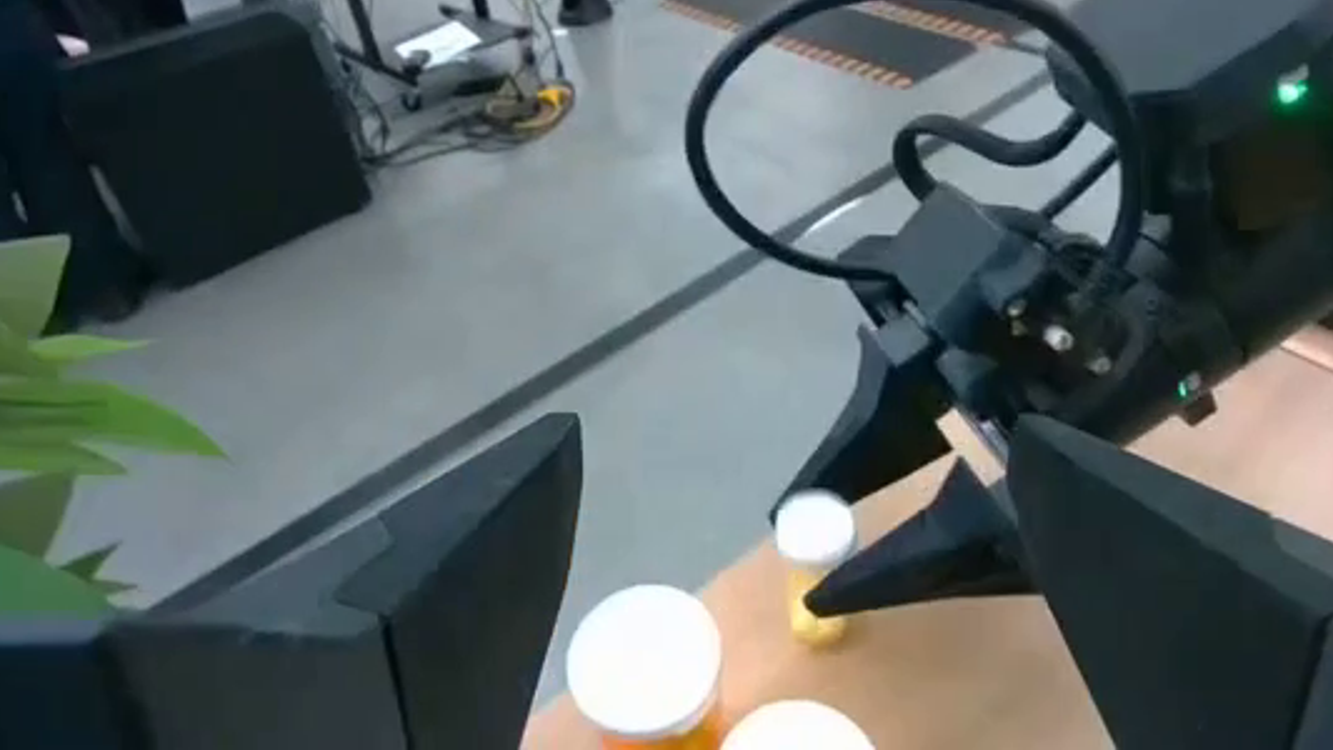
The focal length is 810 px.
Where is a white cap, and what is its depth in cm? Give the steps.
Pixel: (648, 646)
Edge pixels: (569, 654), (718, 670)
Apparent size = √((718 - 569)² + (670 - 654)²) = 150 px
Physical size ≈ 4.4 cm
Depth = focal length · physical size / apparent size = 810 · 4.4 / 150 = 23.8 cm
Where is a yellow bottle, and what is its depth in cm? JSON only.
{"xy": [814, 523], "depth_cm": 27.2}
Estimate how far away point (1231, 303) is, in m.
0.23
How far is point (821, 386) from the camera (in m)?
1.77
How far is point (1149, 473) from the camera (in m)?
0.09
